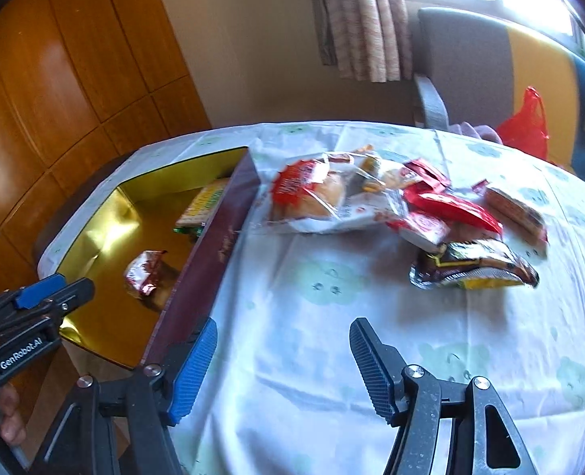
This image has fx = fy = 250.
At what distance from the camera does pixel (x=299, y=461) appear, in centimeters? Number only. 10.5
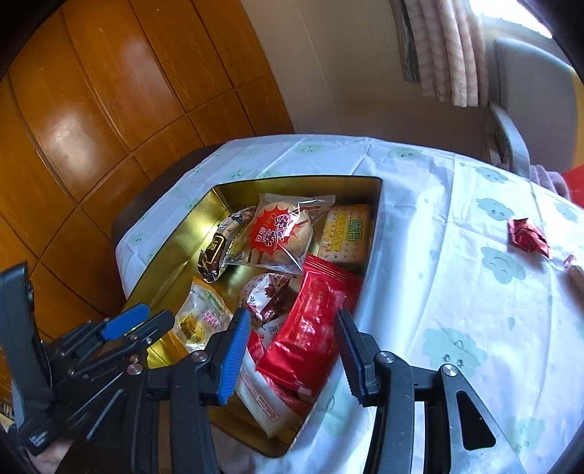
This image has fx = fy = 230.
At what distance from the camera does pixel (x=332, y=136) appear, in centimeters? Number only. 45.8
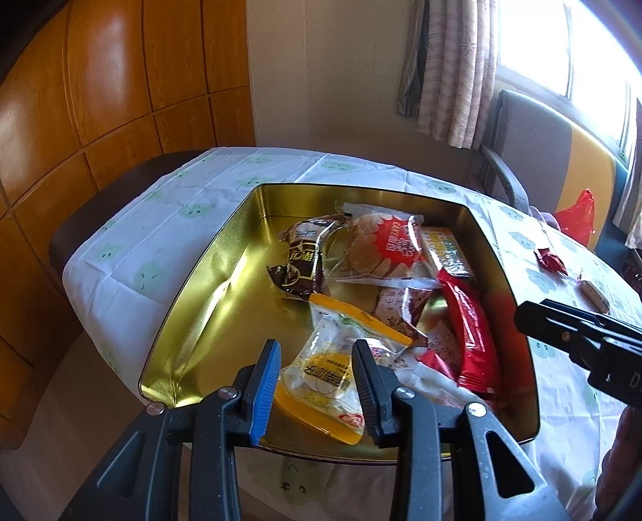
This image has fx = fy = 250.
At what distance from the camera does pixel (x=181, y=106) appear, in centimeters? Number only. 87.7
